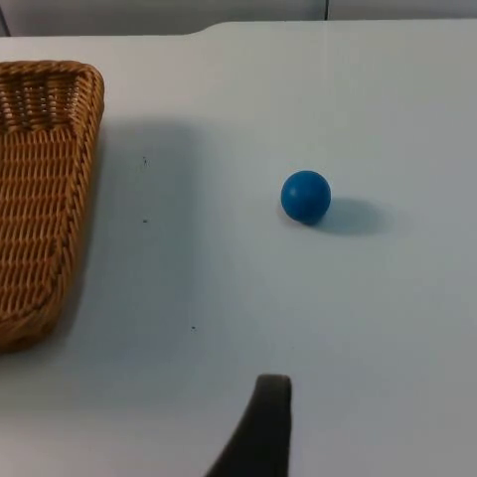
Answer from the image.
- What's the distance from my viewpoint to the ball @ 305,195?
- 0.475 m
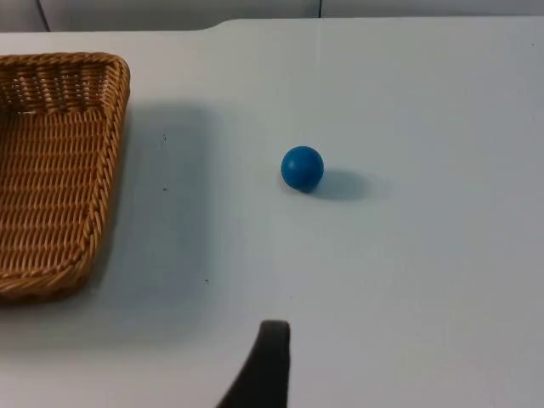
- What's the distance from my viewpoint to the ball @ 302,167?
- 0.475 m
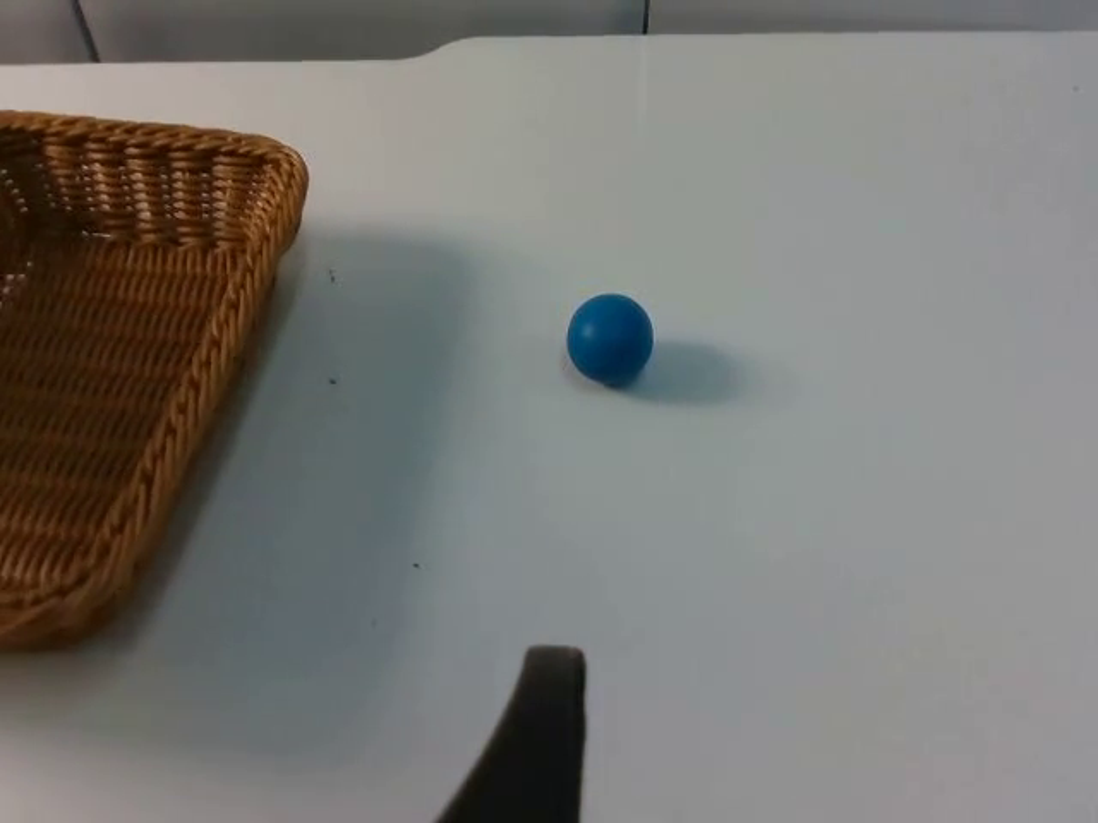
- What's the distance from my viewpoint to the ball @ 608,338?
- 0.476 m
